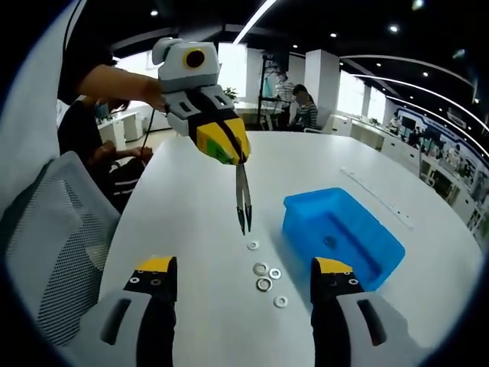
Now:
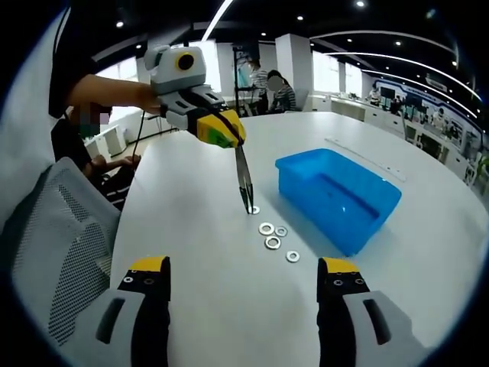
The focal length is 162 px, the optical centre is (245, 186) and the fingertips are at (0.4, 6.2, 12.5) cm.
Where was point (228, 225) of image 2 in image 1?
[224, 252]
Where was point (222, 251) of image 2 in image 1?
[213, 281]
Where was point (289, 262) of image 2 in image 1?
[277, 307]
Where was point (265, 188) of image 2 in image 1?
[268, 222]
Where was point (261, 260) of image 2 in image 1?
[250, 299]
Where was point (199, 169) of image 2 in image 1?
[204, 179]
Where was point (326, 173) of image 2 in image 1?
[334, 213]
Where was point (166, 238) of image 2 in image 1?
[164, 247]
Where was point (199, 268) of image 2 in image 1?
[188, 293]
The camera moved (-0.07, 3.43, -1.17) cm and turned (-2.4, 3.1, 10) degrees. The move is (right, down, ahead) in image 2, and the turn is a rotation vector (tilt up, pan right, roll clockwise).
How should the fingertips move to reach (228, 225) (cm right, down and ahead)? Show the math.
In image 1: (224, 252)
Lens distortion: too large to triangulate
Depth ~ 20.6 cm
Right of the camera = (x - centre x) * depth / focal length = (228 - 245) * 20.6 / 162 = -2.2 cm
Down from the camera = (y - centre y) * depth / focal length = (225 - 186) * 20.6 / 162 = 5.0 cm
From the fingertips = (right, down, depth) - fingertips = (-2.2, 5.0, 20.6) - (0.4, 6.2, 12.5) = (-2.6, -1.2, 8.1) cm
Between the fingers? no
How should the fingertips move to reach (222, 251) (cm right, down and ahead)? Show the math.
In image 1: (213, 281)
Lens distortion: too large to triangulate
Depth ~ 17.2 cm
Right of the camera ~ -2.6 cm
Down from the camera ~ 7.3 cm
From the fingertips = (right, down, depth) - fingertips = (-2.6, 7.3, 17.2) - (0.4, 6.2, 12.5) = (-3.0, 1.1, 4.7) cm
Between the fingers? no
